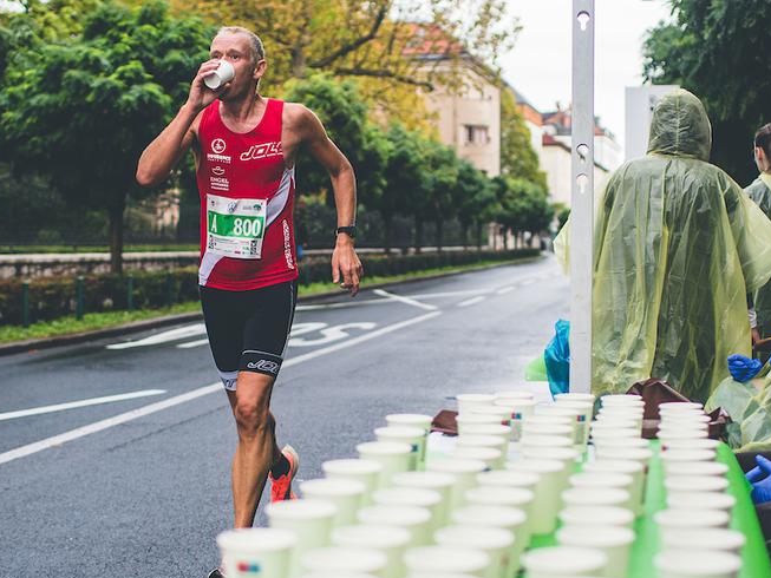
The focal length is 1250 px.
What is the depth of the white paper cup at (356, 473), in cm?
225.2
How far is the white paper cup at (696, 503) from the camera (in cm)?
210.0
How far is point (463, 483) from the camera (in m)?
2.29
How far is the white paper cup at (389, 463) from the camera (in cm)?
244.3
